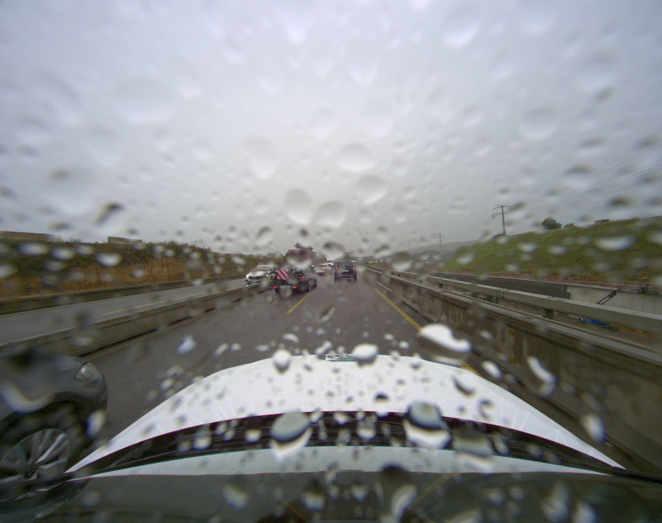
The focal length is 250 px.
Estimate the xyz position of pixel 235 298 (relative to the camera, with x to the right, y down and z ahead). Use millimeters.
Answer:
(-3986, 1523, 10409)

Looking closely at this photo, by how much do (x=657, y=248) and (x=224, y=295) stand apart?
6174 cm

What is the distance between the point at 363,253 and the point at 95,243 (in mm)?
26793

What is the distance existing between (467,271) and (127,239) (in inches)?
1328

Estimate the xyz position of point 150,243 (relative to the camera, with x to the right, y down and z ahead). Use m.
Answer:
(-20.00, -1.96, 27.81)

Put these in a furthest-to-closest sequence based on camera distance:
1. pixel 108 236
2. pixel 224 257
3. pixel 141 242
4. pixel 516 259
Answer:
pixel 516 259 → pixel 224 257 → pixel 141 242 → pixel 108 236

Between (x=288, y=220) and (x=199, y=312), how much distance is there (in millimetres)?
5311

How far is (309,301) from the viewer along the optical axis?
11.2 metres

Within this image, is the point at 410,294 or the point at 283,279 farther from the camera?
the point at 283,279

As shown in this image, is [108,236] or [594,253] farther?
[594,253]

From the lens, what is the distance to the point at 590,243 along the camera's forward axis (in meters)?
52.7

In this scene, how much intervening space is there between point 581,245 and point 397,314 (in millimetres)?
71466

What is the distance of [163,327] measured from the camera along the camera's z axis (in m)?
6.07

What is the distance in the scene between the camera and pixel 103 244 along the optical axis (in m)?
23.3

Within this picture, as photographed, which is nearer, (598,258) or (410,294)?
(410,294)

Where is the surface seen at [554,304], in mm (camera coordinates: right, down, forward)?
(3042, 572, 3339)

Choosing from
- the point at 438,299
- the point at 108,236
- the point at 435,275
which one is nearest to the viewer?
the point at 438,299

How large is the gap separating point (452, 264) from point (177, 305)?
6.93 metres

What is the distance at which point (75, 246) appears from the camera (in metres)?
21.6

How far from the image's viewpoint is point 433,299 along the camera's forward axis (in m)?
5.94

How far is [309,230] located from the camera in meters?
11.3

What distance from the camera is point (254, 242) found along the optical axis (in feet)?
36.0

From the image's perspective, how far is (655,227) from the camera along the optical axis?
4222 cm
